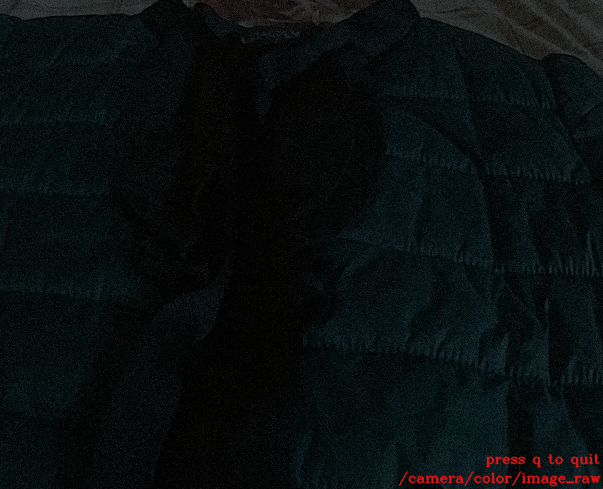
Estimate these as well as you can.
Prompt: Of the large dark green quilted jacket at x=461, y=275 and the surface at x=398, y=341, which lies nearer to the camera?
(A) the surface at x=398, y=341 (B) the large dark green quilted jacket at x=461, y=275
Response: A

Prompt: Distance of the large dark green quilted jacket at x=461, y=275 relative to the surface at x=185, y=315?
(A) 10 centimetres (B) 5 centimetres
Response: A

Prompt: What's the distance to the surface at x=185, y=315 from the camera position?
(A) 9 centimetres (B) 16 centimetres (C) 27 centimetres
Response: B

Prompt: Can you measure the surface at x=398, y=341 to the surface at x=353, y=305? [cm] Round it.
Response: 2 centimetres

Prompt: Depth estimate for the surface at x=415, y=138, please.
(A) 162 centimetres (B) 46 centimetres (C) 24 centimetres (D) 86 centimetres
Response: C

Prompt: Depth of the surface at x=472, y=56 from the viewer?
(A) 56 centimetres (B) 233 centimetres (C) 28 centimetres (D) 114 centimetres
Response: C

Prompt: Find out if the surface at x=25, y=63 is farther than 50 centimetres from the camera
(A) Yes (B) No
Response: B

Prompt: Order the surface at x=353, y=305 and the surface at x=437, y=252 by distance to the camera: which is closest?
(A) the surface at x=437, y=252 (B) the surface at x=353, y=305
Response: B

